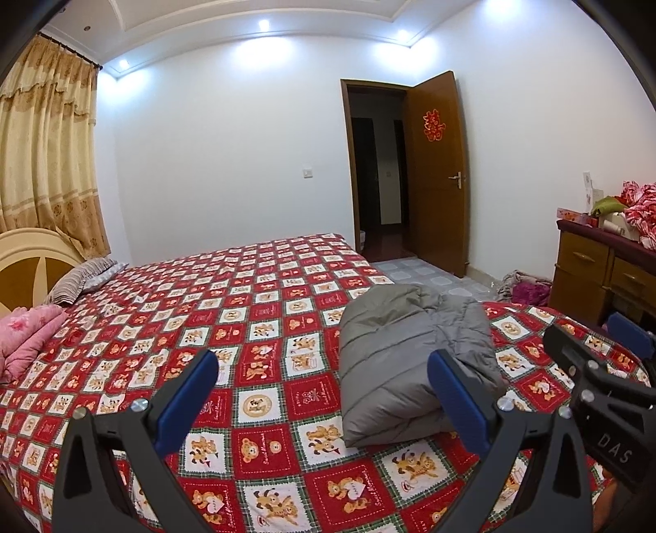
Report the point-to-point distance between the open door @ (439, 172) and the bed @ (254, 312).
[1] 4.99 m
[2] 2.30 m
2
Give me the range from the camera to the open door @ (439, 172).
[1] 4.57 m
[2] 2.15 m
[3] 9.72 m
2
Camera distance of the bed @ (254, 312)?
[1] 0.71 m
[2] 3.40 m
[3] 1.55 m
1
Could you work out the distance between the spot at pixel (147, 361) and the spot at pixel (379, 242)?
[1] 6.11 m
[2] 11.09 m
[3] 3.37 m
3
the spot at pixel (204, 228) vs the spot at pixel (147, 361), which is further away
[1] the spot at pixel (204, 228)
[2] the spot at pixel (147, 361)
1
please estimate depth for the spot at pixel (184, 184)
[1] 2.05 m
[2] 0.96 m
1
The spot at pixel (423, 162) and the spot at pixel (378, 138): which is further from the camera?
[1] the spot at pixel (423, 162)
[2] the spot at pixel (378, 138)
2
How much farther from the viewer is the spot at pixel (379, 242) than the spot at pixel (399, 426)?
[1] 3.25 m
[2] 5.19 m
1
